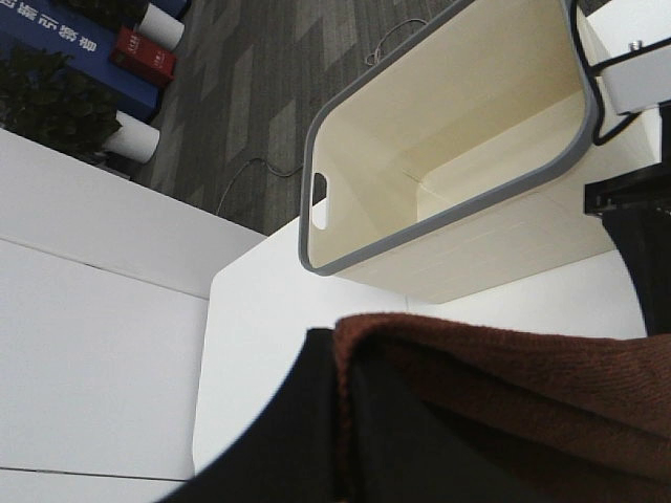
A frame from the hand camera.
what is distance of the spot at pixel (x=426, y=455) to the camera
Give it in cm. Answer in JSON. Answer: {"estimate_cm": 6.9}
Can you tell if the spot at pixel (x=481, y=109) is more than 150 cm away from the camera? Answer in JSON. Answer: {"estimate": false}
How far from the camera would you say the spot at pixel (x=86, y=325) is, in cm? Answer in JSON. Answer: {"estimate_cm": 104.6}
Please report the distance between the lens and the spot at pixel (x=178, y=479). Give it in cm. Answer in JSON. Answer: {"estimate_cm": 103.4}
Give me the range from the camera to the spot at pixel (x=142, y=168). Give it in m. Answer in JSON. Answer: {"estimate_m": 4.643}
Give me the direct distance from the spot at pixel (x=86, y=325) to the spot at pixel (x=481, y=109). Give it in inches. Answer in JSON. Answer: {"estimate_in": 33.6}
